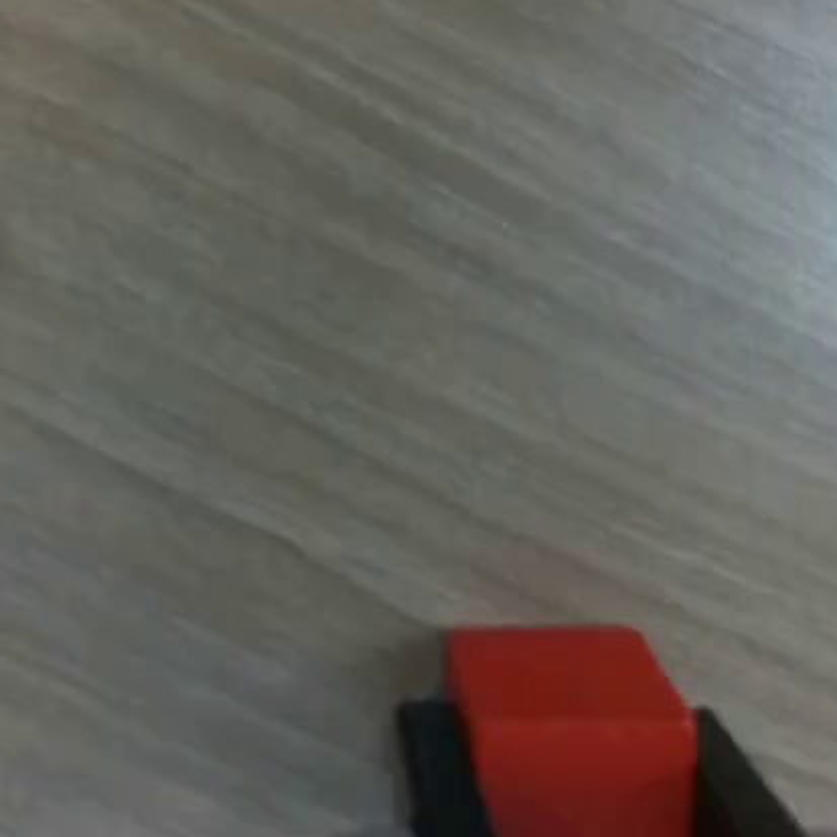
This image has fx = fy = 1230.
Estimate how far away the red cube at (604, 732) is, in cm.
13.5
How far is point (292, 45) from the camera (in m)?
0.151
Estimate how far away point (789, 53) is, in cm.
15.3
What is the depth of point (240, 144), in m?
0.153
